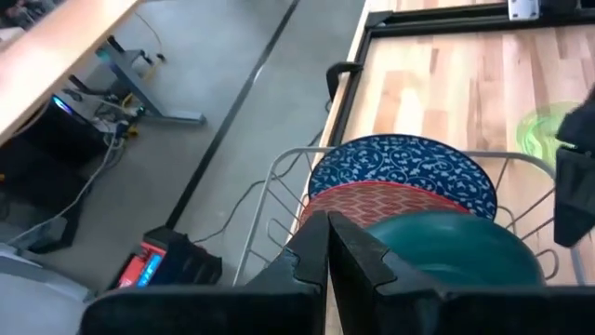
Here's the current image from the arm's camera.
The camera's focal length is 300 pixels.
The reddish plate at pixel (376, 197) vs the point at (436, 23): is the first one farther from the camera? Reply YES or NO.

NO

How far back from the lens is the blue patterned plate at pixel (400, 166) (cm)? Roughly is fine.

Around 33 cm

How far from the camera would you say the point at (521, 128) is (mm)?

Around 487 mm

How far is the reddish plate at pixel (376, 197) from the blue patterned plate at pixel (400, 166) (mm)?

Around 68 mm

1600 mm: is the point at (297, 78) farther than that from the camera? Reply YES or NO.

YES

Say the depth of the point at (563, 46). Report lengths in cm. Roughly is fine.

Around 55 cm

